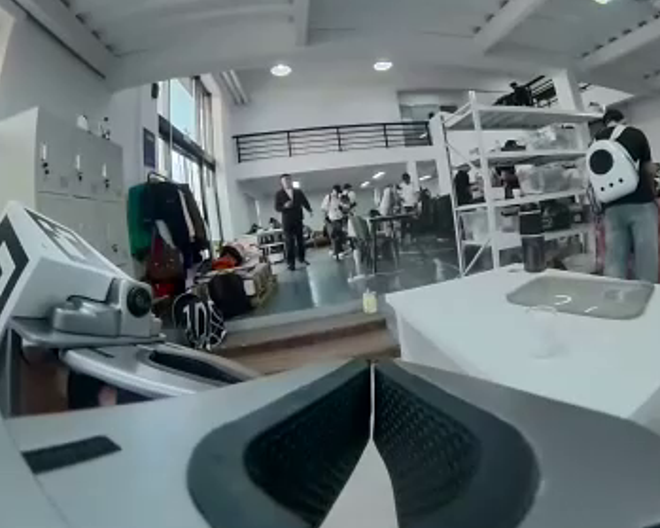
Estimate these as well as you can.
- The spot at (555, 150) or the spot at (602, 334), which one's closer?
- Pretty sure it's the spot at (602, 334).
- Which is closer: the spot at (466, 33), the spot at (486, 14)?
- The spot at (486, 14) is in front.
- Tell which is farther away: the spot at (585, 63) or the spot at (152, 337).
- The spot at (585, 63) lies farther out.
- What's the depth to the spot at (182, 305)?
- About 2.38 m.
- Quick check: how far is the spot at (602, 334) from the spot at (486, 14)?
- approx 3.22 m
